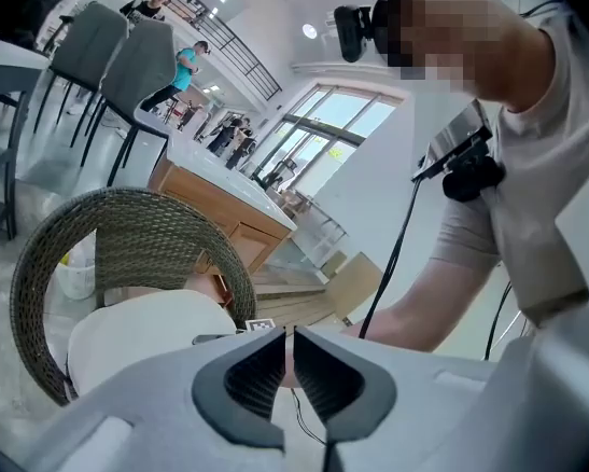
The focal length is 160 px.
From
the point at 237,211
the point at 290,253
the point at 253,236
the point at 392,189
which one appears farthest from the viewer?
the point at 392,189

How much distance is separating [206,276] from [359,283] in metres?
2.229

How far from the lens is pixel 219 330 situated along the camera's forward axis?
1.143 ft

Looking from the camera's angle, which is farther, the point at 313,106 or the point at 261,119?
the point at 261,119

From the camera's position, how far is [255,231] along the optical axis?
2.197 feet

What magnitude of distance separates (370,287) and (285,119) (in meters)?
5.586

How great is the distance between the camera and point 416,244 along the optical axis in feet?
7.150

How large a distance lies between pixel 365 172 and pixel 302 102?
398.9 centimetres

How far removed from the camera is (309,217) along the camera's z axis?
2.973 m

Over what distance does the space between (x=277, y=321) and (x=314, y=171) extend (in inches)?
140.87

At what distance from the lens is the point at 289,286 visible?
1618mm

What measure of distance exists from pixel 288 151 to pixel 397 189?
3.241 meters

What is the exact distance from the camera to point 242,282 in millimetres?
474

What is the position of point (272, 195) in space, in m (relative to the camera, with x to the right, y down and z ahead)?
(-0.390, -0.740, 2.915)

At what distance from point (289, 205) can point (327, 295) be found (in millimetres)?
1724

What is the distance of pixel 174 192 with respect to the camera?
0.372 m

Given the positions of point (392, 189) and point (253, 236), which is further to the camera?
point (392, 189)

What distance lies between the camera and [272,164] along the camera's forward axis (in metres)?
4.619

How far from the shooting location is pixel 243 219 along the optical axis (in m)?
0.590

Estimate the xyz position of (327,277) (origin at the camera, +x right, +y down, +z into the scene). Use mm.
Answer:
(574, 708, 2694)

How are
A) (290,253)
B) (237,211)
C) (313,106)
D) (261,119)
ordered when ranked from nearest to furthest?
1. (237,211)
2. (290,253)
3. (313,106)
4. (261,119)

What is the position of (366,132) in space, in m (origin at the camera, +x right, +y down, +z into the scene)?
(1.729, -2.521, 3.409)

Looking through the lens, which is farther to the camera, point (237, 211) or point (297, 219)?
point (297, 219)
